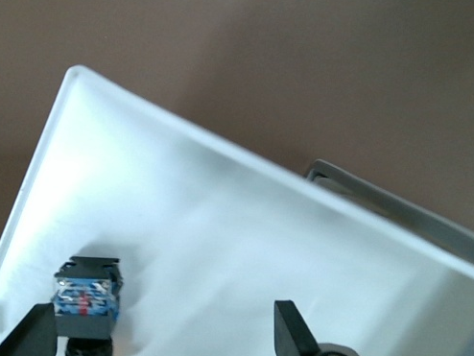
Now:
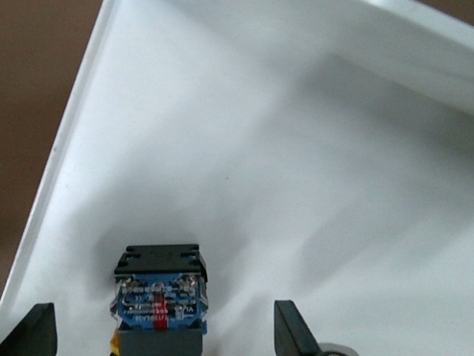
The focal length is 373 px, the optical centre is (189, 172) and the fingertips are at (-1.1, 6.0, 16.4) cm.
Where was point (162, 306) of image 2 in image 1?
[84, 299]
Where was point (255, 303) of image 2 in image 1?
[158, 301]
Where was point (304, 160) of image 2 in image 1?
[196, 208]
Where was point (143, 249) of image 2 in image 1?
[79, 260]
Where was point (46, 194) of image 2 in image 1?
[16, 218]
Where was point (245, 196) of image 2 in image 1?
[153, 229]
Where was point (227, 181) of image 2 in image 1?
[141, 218]
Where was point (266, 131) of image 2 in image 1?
[171, 188]
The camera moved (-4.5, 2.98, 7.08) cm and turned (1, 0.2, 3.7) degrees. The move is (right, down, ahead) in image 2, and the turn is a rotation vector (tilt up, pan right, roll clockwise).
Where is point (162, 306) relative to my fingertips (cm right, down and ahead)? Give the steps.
Match in image 1: (84, 299)
Lens distortion: small
Corrected for the turn = (84, 299) rotated by (-1, -0.2, -3.7) degrees = (91, 313)
Parallax in x = 91 − 162 = -71 px
Pixels from centre = 91 − 189 = -98 px
Depth = (focal length × move right − pixels from centre × move ahead) ÷ parallax = (373 × (-4.5) − (-98) × 7.08) ÷ (-71) = (-1678.5 − (-693.84)) ÷ (-71) = -984.66 ÷ (-71) = 13.9 cm
Right of the camera = (x − centre x) × depth ÷ focal length = (162 − 189) × 13.9 ÷ 373 = -1.0 cm
Down from the camera = (y − centre y) × depth ÷ focal length = (306 − 172) × 13.9 ÷ 373 = 5.0 cm
Offset = (right, down, depth) − fingertips = (-1.0, 5.0, 13.9) − (-1.1, 6.0, 16.4) = (0.1, -1.0, -2.5) cm
Is that point where the fingertips would close? maybe
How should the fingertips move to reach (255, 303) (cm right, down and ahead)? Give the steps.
Match in image 1: (158, 301)
Lens distortion: small
Corrected for the turn = (158, 301) rotated by (-1, -0.2, -3.7) degrees = (165, 310)
Parallax in x = 165 − 255 = -90 px
Pixels from centre = 165 − 189 = -24 px
Depth = (focal length × move right − pixels from centre × move ahead) ÷ parallax = (373 × (-4.5) − (-24) × 7.08) ÷ (-90) = (-1678.5 − (-169.92)) ÷ (-90) = -1508.58 ÷ (-90) = 16.8 cm
Right of the camera = (x − centre x) × depth ÷ focal length = (255 − 189) × 16.8 ÷ 373 = 3.0 cm
Down from the camera = (y − centre y) × depth ÷ focal length = (303 − 172) × 16.8 ÷ 373 = 5.9 cm
Offset = (right, down, depth) − fingertips = (3.0, 5.9, 16.8) − (-1.1, 6.0, 16.4) = (4.1, -0.1, 0.4) cm
Is that point where the fingertips would close? maybe
